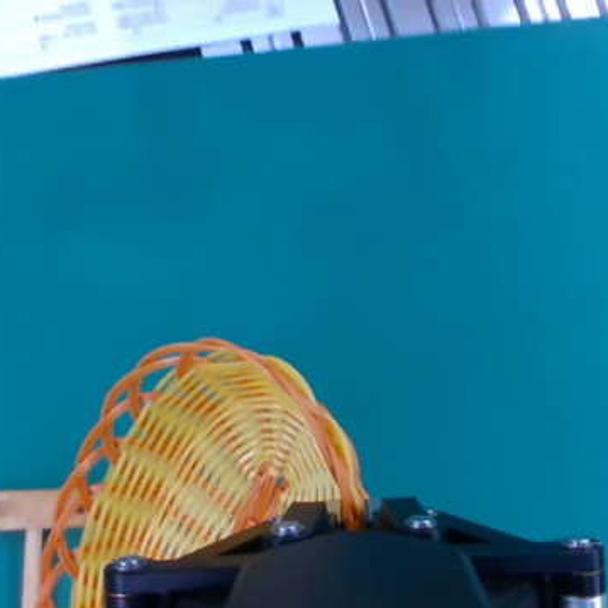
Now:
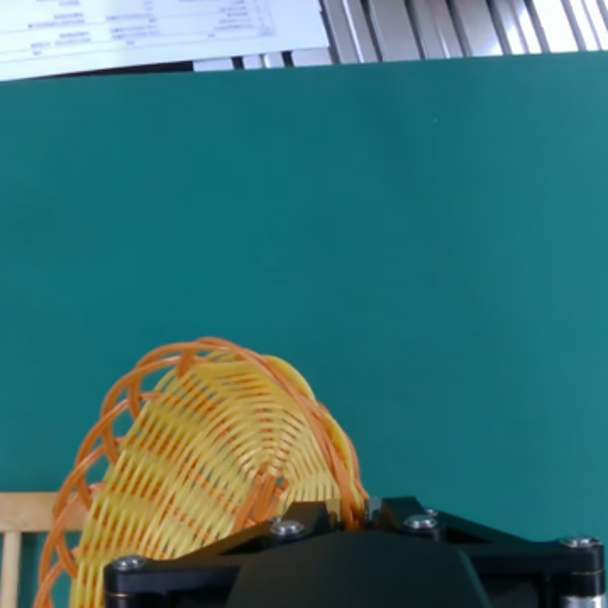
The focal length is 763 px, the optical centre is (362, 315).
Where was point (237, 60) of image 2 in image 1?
[246, 43]
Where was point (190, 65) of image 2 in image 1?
[198, 50]
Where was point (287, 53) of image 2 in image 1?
[296, 33]
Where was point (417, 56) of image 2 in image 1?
[431, 29]
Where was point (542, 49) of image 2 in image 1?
[562, 16]
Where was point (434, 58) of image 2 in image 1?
[449, 30]
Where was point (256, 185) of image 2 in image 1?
[268, 172]
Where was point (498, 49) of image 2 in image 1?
[516, 17]
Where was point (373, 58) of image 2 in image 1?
[385, 33]
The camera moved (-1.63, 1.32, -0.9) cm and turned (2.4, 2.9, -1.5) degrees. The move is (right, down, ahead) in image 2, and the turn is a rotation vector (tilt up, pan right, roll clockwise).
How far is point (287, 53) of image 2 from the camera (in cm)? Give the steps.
In image 1: (296, 33)
Lens distortion: small
Corrected for the turn = (296, 33) rotated by (-2.4, -2.9, 1.5) degrees = (265, 65)
Disparity in x = 265 - 287 = -22 px
Pixels from centre = 265 - 362 = -97 px
Depth = (focal length * move right - pixels from centre * move ahead) / disparity = (763 * (-1.63) - (-97) * (-0.9)) / (-22) = (-1243.69 - 87.3) / (-22) = -1330.99 / (-22) = 60.5 cm
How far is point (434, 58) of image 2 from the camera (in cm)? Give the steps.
In image 1: (449, 30)
Lens distortion: small
Corrected for the turn = (449, 30) rotated by (-2.4, -2.9, 1.5) degrees = (416, 69)
Disparity in x = 416 - 434 = -18 px
Pixels from centre = 416 - 362 = 54 px
Depth = (focal length * move right - pixels from centre * move ahead) / disparity = (763 * (-1.63) - 54 * (-0.9)) / (-18) = (-1243.69 - (-48.6)) / (-18) = -1195.09 / (-18) = 66.4 cm
